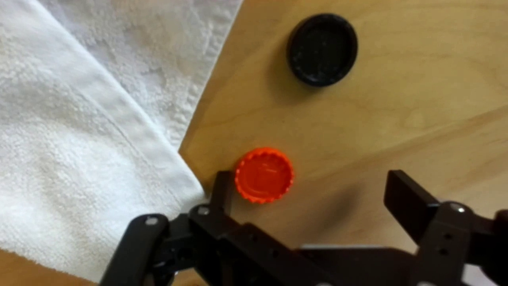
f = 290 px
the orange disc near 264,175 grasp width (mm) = 31
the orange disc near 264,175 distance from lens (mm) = 153
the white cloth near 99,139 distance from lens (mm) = 127
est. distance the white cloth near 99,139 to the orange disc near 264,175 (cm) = 7.9
